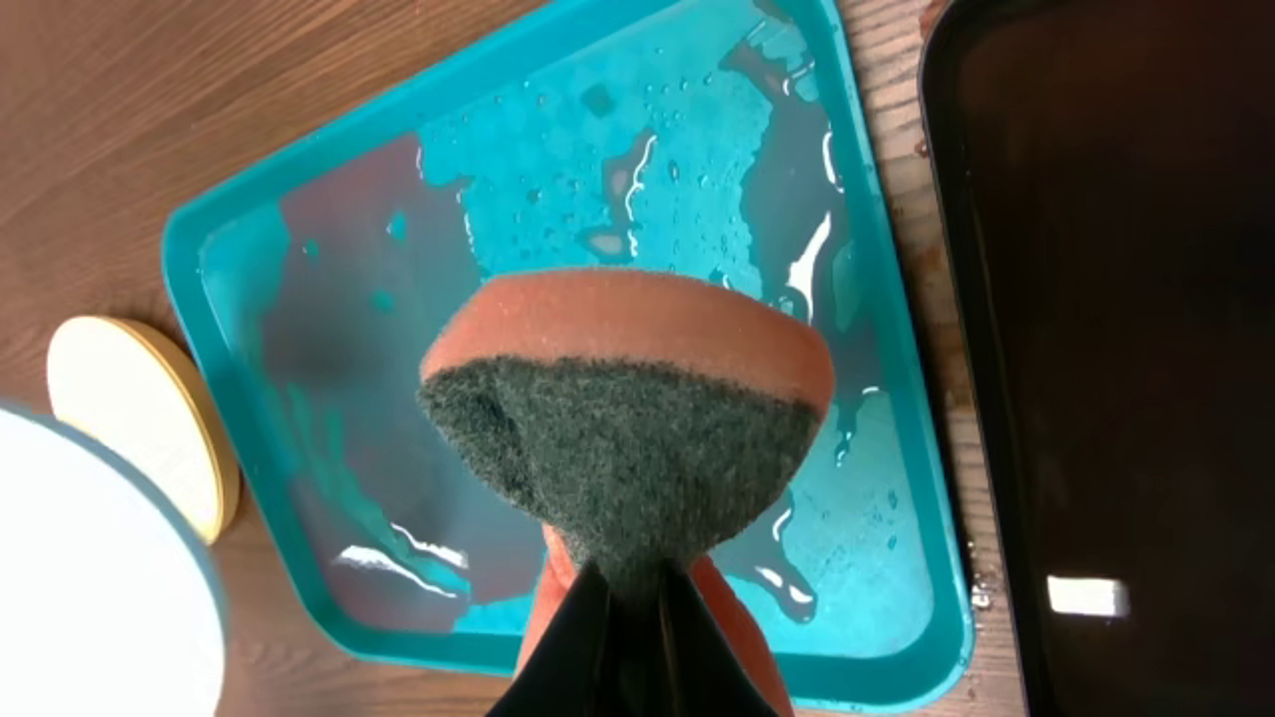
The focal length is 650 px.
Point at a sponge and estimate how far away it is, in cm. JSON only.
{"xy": [626, 389], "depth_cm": 8.2}
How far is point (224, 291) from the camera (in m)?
0.40
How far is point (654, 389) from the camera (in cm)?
8.2
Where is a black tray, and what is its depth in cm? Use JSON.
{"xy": [1100, 98], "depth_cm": 18.5}
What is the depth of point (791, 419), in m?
0.09
